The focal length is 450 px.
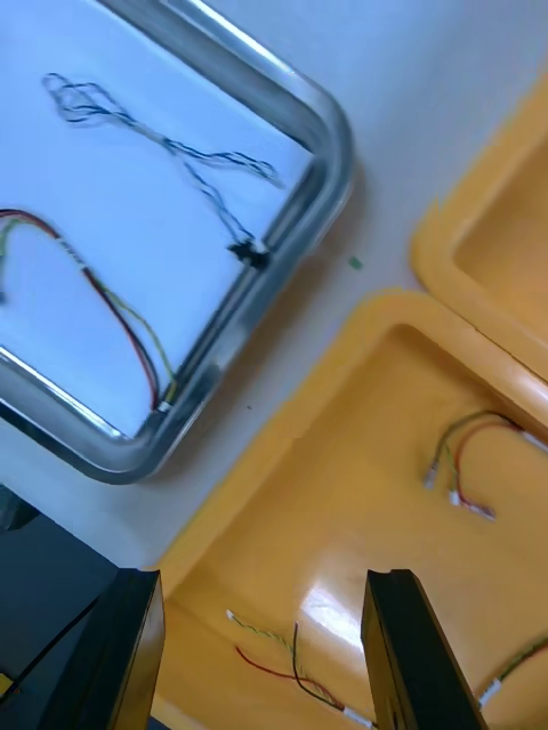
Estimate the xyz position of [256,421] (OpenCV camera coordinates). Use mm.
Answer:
(-5, 37, 294)

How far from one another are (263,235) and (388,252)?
0.237 feet

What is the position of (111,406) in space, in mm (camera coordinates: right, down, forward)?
(-103, 28, 303)

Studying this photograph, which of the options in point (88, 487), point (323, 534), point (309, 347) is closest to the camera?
point (309, 347)

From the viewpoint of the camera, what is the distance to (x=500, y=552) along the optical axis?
292 mm

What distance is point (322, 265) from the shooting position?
10.37 inches

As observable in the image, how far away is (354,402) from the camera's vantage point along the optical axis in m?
0.280

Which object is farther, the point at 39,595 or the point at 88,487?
the point at 39,595

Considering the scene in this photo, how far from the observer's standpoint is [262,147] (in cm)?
24.7

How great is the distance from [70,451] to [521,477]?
283 millimetres

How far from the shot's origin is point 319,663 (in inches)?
13.17

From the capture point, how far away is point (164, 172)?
25.8 centimetres

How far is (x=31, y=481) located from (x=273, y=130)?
0.963 feet

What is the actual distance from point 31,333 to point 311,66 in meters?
0.234

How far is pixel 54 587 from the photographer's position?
45.84 inches

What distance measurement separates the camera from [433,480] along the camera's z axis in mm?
281

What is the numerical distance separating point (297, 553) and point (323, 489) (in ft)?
0.176

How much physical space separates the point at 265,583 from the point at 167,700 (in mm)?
93

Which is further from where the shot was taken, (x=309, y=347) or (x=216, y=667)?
(x=216, y=667)

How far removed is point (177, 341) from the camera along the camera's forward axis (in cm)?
28.4

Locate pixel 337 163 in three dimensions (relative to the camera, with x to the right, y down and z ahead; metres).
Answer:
(0.035, -0.097, 0.217)

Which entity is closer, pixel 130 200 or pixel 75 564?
pixel 130 200

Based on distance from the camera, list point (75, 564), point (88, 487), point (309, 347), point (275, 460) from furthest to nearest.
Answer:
point (75, 564) → point (88, 487) → point (309, 347) → point (275, 460)
